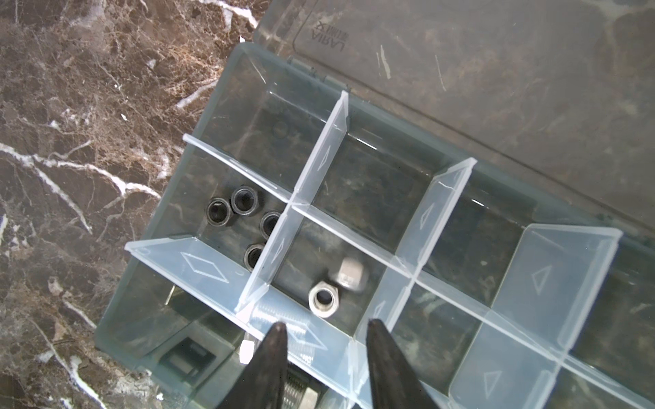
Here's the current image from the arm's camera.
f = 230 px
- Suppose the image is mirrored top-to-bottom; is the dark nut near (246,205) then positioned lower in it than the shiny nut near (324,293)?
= yes
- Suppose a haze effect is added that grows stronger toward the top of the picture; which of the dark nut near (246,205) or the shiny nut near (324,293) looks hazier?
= the dark nut
